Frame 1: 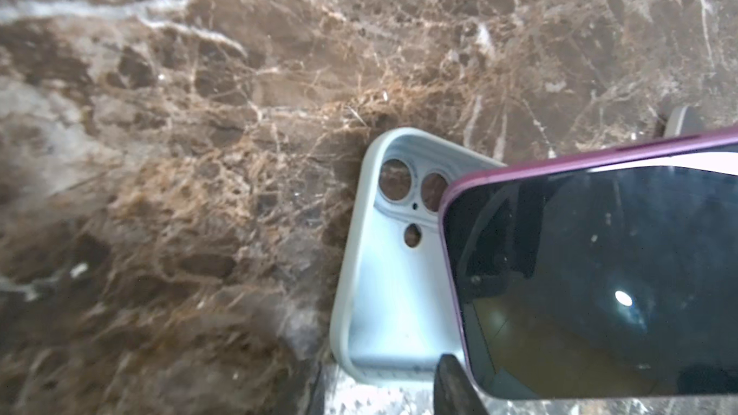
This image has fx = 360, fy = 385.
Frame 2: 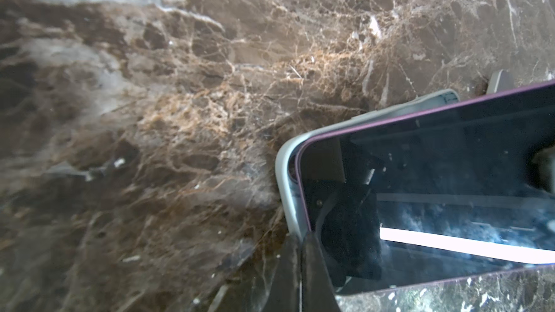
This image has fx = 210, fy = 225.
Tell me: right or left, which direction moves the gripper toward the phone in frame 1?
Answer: Right
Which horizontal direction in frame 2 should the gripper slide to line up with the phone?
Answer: Right
